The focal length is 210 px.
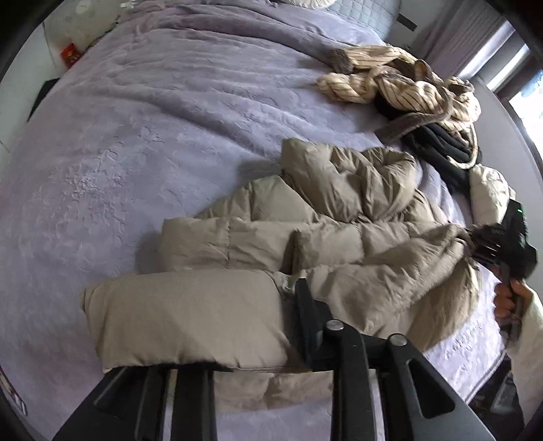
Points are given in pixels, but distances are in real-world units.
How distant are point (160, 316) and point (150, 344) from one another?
0.015 m

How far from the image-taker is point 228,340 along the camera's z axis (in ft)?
0.252

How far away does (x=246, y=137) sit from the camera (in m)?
0.328

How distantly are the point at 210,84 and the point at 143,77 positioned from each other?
205 mm

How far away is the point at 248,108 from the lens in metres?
0.344

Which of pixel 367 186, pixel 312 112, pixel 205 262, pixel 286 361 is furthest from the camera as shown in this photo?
pixel 312 112

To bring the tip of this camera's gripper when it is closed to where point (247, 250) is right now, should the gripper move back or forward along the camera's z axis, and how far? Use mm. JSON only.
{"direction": "forward", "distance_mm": 99}

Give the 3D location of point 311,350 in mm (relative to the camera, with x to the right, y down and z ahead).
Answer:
(16, 46, 70)

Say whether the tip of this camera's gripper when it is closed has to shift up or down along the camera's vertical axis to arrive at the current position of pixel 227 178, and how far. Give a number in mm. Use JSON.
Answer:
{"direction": "up", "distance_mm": 113}

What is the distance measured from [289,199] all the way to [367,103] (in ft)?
1.248

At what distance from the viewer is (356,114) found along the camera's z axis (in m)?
0.403

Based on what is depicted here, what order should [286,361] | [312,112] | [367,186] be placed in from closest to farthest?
1. [286,361]
2. [367,186]
3. [312,112]

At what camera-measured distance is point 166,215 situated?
26.4 cm

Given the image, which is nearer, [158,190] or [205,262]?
[205,262]

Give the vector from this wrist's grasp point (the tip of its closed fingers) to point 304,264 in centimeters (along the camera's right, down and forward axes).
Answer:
(3.8, 0.2, 9.7)

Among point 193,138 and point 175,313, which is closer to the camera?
point 175,313

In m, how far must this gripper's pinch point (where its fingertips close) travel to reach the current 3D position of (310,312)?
0.046

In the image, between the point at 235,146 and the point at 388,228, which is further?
the point at 235,146

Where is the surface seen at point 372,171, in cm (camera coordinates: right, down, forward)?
(14.9, -8.8, 27.3)

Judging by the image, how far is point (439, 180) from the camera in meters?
0.377

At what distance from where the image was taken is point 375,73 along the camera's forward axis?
37.2 centimetres

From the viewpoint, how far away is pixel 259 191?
0.255 m

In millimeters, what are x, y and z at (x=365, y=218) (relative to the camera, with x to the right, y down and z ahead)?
(137, -18, 282)

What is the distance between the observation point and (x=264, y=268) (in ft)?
0.755

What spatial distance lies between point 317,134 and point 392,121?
7.17 inches

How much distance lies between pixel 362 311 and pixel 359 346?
0.072m
